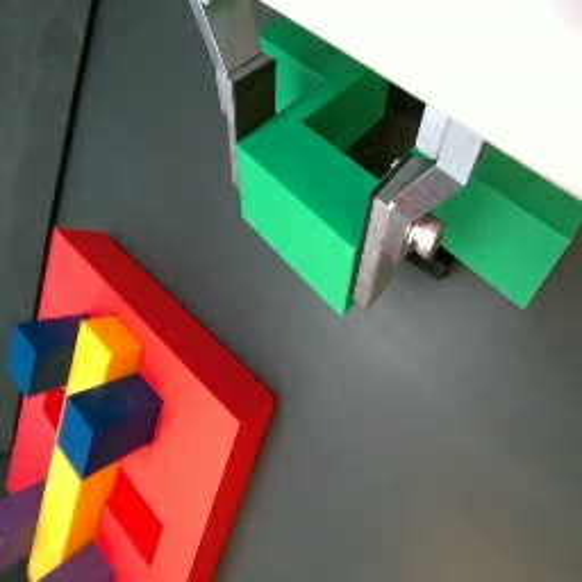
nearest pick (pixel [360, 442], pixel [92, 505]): pixel [360, 442]
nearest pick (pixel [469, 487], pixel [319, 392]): pixel [469, 487]
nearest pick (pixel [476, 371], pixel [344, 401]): pixel [476, 371]
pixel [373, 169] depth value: 23 cm
